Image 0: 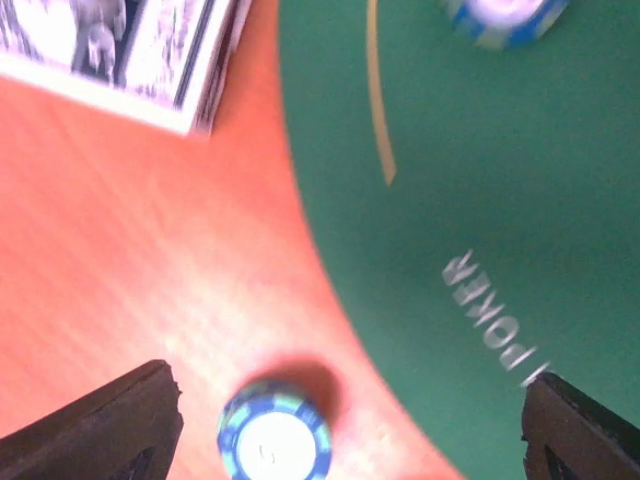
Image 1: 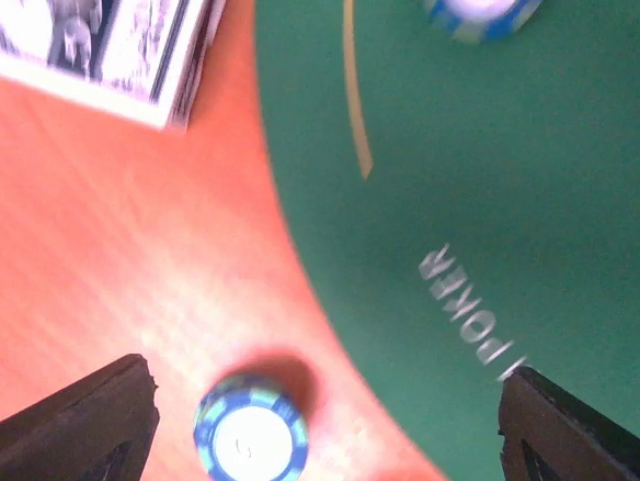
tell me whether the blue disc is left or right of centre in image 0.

Right

